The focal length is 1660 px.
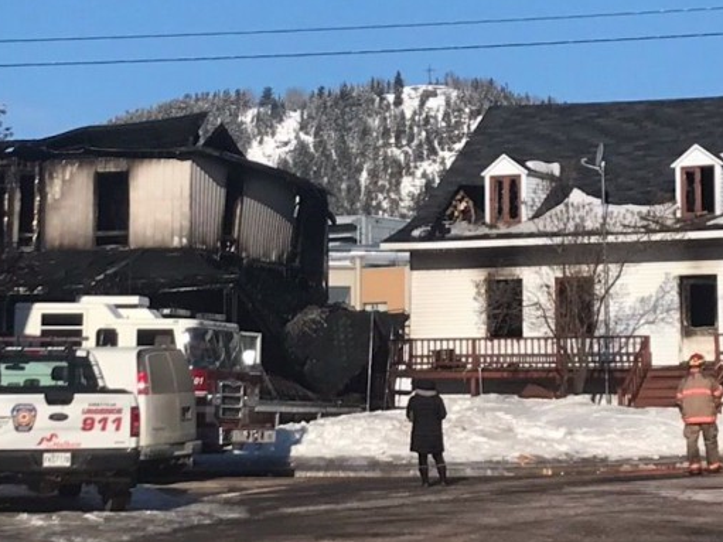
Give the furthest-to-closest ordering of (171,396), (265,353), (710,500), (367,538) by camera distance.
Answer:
(265,353)
(171,396)
(710,500)
(367,538)

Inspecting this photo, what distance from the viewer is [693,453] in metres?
24.4

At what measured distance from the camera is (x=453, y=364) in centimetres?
4349

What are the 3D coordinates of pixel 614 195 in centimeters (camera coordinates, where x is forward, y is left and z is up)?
(4430, -678, 201)

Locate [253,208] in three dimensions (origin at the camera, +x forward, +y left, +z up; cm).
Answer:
(4479, 291, 168)

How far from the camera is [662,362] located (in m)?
42.8

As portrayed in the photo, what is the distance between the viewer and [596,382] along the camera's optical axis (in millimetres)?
42696

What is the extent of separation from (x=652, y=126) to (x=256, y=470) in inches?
916

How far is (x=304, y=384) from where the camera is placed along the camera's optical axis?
1604 inches

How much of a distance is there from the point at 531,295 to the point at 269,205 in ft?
25.2

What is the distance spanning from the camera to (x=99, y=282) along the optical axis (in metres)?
40.0

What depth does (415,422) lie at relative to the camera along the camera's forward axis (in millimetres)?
23758

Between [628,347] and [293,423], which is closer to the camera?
[293,423]

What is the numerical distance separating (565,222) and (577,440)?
11.2m

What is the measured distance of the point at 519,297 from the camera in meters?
44.1

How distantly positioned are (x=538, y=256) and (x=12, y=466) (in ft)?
88.5

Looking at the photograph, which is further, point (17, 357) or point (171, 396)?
point (171, 396)

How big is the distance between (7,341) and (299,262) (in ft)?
83.4

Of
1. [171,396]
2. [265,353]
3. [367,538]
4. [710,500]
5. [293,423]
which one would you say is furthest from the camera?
[265,353]

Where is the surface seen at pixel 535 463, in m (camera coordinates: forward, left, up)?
(28.83, -3.03, -3.35)

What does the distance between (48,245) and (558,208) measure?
1338 cm

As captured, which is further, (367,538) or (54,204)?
(54,204)

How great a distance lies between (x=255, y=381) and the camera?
1103 inches
